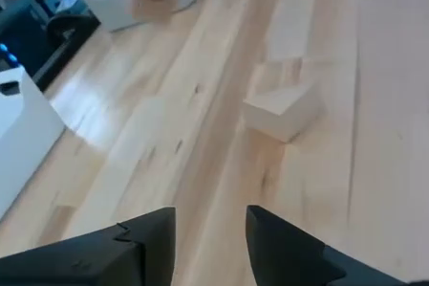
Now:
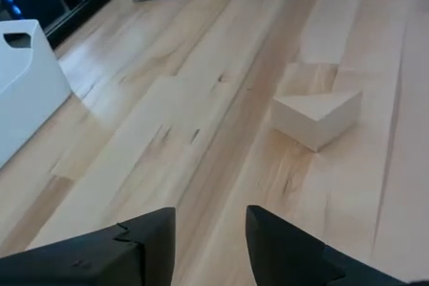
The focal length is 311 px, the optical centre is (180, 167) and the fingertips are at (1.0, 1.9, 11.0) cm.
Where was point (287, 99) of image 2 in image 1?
[254, 98]
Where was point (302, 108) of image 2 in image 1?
[266, 105]
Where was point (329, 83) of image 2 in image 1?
[295, 76]
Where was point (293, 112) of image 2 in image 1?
[259, 110]
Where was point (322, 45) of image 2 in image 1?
[286, 41]
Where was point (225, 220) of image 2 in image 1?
[213, 218]
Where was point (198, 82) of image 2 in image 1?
[177, 97]
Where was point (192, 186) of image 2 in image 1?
[181, 191]
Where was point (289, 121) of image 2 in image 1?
[259, 119]
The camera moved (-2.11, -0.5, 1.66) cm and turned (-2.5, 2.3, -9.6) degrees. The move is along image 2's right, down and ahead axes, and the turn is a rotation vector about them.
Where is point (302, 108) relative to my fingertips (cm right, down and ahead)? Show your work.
Match in image 1: (266, 105)
Lens distortion: small
With the camera's turn undone = (266, 105) rotated by (2.5, -2.3, 9.6) degrees = (264, 106)
Parallax in x = 264 - 302 = -38 px
Pixels from centre = 264 - 180 = 84 px
Depth = (focal length · move right - pixels from centre · move ahead) / parallax = (311 · (-2.11) - 84 · 1.66) / (-38) = (-656.21 - 139.44) / (-38) = -795.65 / (-38) = 20.9 cm
Right of the camera = (x - centre x) · depth / focal length = (302 - 180) · 20.9 / 311 = 8.2 cm
Down from the camera = (y - centre y) · depth / focal length = (108 - 167) · 20.9 / 311 = -4.0 cm
Offset = (right, down, depth) - fingertips = (8.2, -4.0, 20.9) - (1.0, 1.9, 11.0) = (7.2, -5.9, 9.9) cm
Between the fingers? no
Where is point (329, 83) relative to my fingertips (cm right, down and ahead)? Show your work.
Match in image 1: (295, 76)
Lens distortion: small
With the camera's turn undone = (295, 76) rotated by (2.5, -2.3, 9.6) degrees = (297, 82)
Parallax in x = 297 - 329 = -32 px
Pixels from centre = 297 - 180 = 117 px
Depth = (focal length · move right - pixels from centre · move ahead) / parallax = (311 · (-2.11) - 117 · 1.66) / (-32) = (-656.21 - 194.22) / (-32) = -850.43 / (-32) = 26.6 cm
Right of the camera = (x - centre x) · depth / focal length = (329 - 180) · 26.6 / 311 = 12.7 cm
Down from the camera = (y - centre y) · depth / focal length = (83 - 167) · 26.6 / 311 = -7.2 cm
Offset = (right, down, depth) - fingertips = (12.7, -7.2, 26.6) - (1.0, 1.9, 11.0) = (11.7, -9.1, 15.6) cm
Between the fingers? no
